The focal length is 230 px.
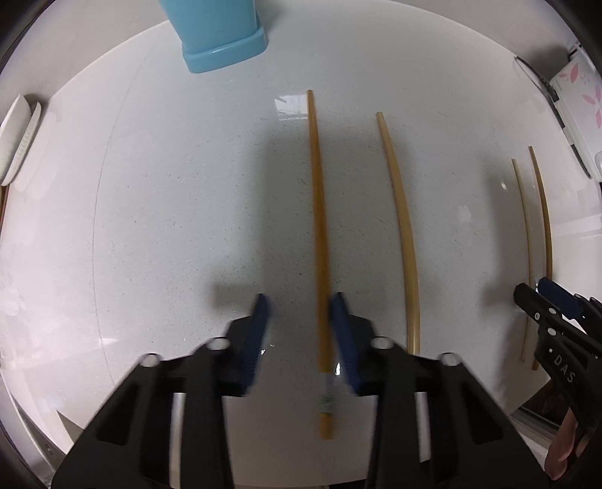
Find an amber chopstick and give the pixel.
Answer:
(318, 226)

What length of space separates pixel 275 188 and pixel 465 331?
0.145 metres

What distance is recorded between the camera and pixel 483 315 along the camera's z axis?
0.364 ft

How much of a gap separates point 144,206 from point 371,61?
0.699ft

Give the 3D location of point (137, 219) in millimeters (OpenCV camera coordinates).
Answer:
(-106, -19, 126)

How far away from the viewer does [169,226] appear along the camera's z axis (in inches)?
4.89

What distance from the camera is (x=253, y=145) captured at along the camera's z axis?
0.131m

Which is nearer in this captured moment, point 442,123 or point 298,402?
point 298,402

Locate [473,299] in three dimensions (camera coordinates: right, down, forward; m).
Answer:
(0.109, 0.032, 0.113)

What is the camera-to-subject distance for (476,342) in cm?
10.8

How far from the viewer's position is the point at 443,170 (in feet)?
0.416

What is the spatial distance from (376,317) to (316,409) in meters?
0.061

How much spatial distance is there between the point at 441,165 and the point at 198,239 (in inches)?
6.33

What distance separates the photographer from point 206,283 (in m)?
0.119

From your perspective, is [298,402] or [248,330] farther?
[298,402]

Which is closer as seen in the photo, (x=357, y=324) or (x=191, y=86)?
(x=357, y=324)

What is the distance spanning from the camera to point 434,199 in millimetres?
124

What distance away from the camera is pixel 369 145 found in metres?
0.130
